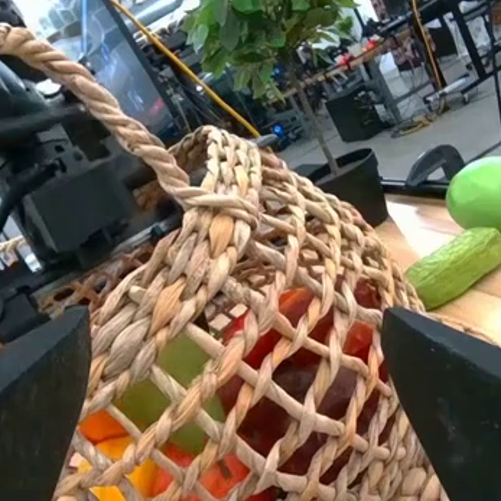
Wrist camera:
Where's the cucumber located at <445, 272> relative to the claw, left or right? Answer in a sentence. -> Horizontally, the cucumber located at <445, 272> is offset from the gripper to the right.
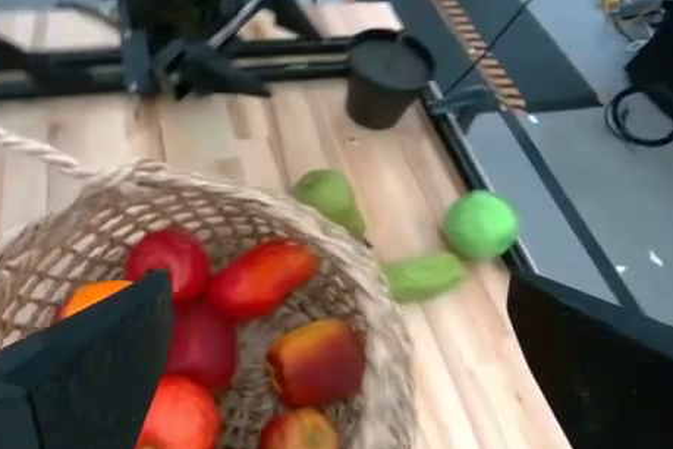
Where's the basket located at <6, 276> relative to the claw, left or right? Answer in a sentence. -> Horizontally, the basket located at <6, 276> is offset from the gripper to the left.
